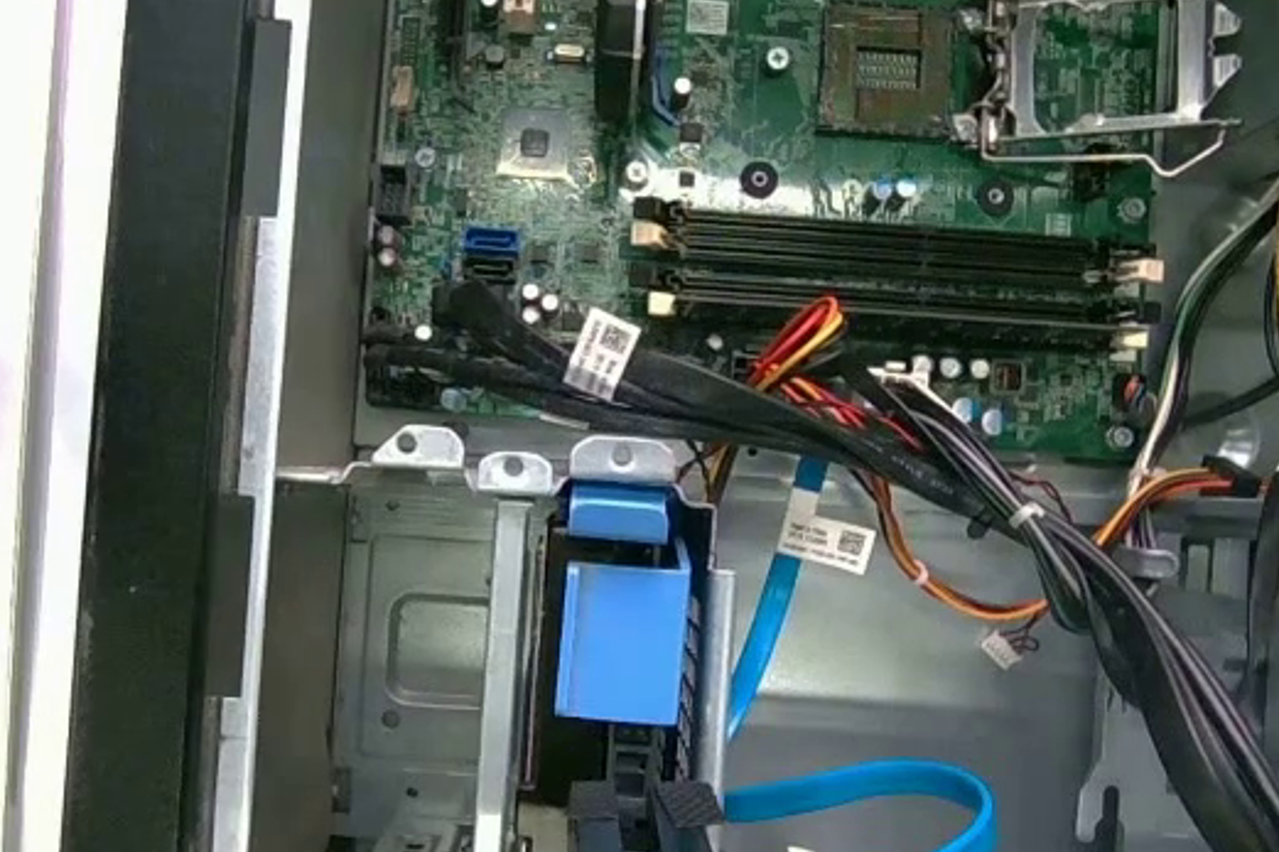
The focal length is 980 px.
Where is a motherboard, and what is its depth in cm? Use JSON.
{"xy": [691, 84], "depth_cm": 30.7}
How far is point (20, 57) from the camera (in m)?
0.327
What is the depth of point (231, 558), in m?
0.153
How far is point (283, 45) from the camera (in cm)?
15.5
